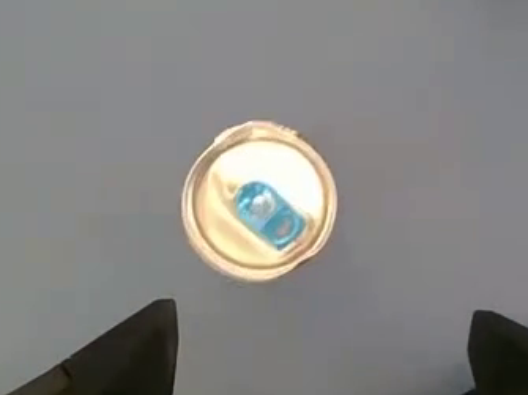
Input: hand lined up w/ the can seen at <257, 189> to within 10 mm?
Output: No
Input: Checking: how far is the can seen at <257, 189> from my camera right now? Answer in mm.
Output: Roughly 168 mm from the viewpoint.
